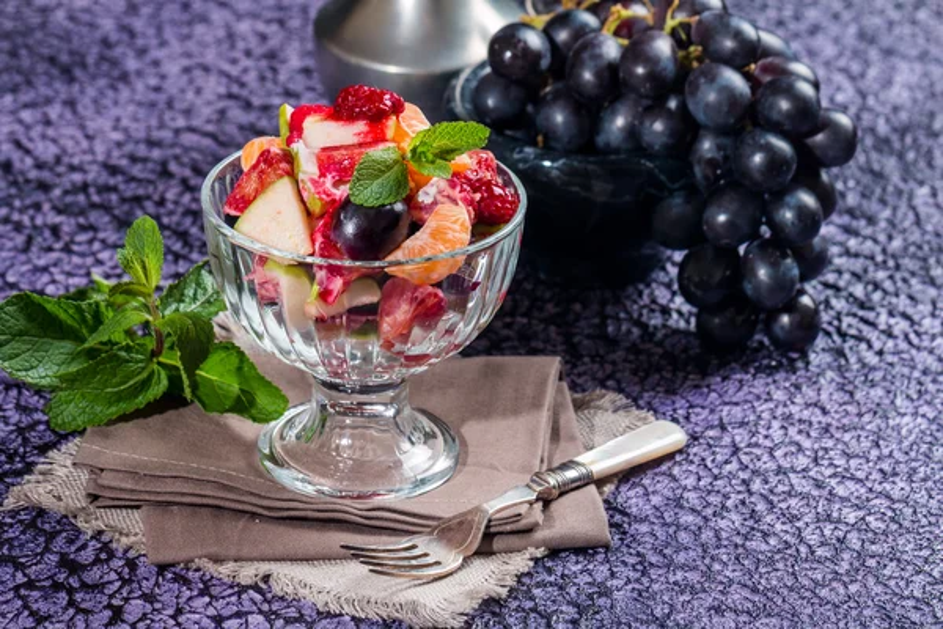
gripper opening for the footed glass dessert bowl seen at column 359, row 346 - 89 mm
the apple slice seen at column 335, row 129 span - 31 mm
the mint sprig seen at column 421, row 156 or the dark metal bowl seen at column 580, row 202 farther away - the dark metal bowl
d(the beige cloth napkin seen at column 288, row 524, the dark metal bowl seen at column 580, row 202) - 175 mm
